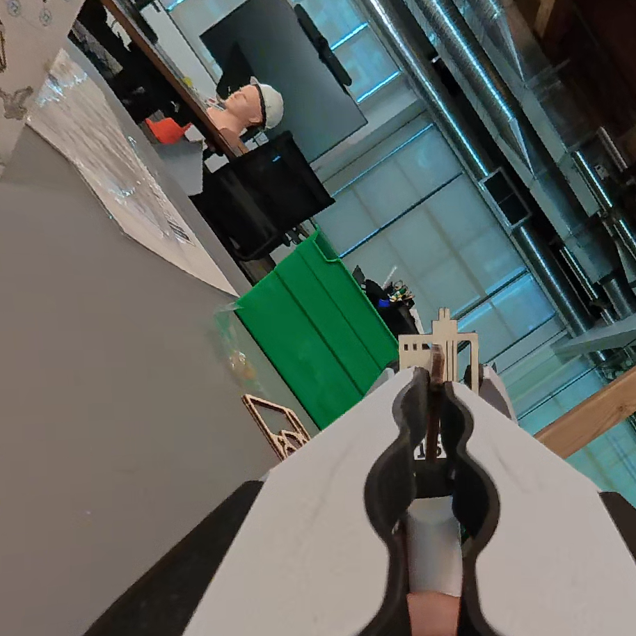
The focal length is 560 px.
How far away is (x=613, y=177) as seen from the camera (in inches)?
174.30

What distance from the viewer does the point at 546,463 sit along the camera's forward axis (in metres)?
0.090

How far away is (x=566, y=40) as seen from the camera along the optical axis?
4726 mm

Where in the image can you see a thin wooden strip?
(432, 419)

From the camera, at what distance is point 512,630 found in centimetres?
6.1

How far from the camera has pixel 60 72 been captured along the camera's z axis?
0.568m

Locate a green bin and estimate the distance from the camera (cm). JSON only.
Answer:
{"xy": [311, 336], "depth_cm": 50.8}

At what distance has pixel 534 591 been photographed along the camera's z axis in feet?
0.214

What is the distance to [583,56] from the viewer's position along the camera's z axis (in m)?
4.581

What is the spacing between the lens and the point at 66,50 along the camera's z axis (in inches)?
26.26
